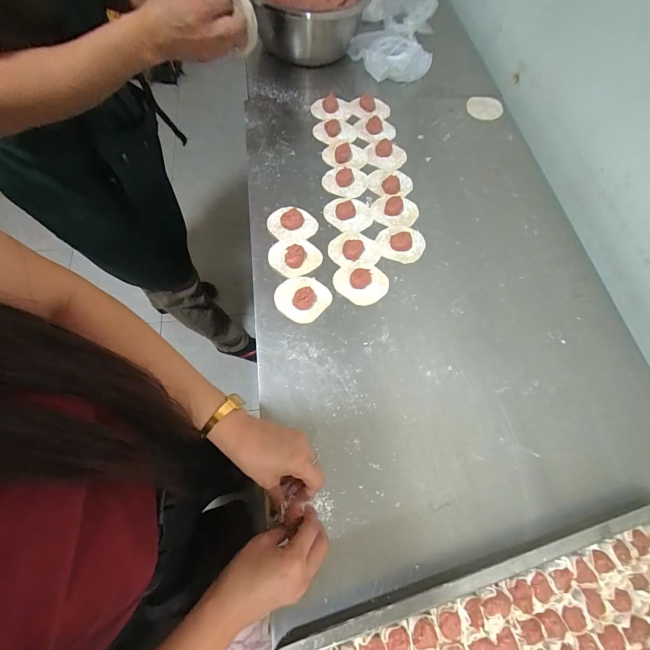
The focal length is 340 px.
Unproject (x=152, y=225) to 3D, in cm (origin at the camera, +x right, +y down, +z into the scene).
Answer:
(-36.4, -21.0, 70.8)

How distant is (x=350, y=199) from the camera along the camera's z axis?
24.51 inches

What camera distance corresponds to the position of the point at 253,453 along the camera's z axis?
0.366 m

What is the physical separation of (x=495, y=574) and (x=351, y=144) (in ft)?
2.361

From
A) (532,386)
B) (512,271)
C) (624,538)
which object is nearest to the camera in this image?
(624,538)

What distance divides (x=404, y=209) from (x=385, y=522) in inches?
20.06

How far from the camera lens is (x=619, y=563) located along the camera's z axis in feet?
1.259

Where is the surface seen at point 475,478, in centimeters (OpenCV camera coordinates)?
(19.9, 20.3, 44.4)

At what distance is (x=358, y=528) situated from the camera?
1.353 ft

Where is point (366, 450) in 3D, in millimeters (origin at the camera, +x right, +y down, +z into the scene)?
(55, 169, 450)

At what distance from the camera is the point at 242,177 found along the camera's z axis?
1.725m

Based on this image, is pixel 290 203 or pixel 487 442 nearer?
pixel 487 442

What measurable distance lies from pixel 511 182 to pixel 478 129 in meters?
0.151

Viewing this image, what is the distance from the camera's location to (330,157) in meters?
0.662

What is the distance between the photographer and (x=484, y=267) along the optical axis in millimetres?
578

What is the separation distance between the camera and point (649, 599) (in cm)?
37.3

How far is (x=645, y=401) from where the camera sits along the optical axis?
49.5 centimetres

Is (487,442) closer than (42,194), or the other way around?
(487,442)

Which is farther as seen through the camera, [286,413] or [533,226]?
[533,226]

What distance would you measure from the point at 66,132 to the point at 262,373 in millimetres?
513

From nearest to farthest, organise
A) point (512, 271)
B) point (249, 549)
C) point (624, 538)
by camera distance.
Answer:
point (249, 549)
point (624, 538)
point (512, 271)

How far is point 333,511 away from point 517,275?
47.8 cm

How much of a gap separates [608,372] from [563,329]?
87mm
